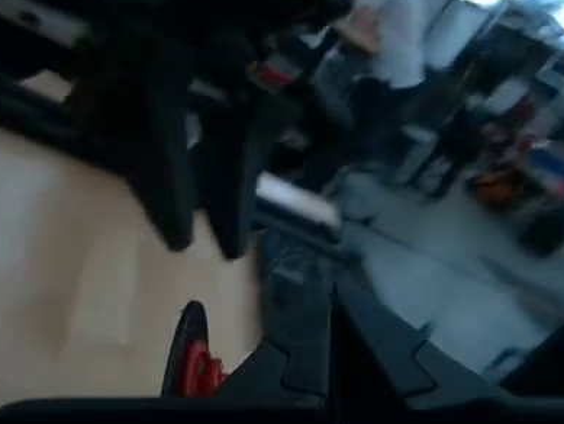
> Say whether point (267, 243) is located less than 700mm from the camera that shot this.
yep
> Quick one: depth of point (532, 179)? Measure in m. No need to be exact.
4.68m
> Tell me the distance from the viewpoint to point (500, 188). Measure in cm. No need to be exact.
480cm
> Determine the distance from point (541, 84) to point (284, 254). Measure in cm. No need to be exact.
479cm
